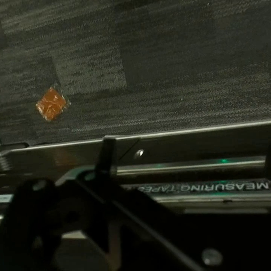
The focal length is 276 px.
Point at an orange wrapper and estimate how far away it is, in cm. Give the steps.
Position in the image: (51, 104)
Opposite edges: (42, 97), (60, 113)
Size in pixels = √((60 − 42)² + (113 − 97)²) = 24 px
Real size ≈ 11.5 cm
Distance from the camera = focal length × real size / size in pixels = 276 × 11.5 / 24 = 132.2 cm
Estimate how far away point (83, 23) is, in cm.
112.1
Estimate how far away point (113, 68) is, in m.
1.130
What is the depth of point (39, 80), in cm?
125.6
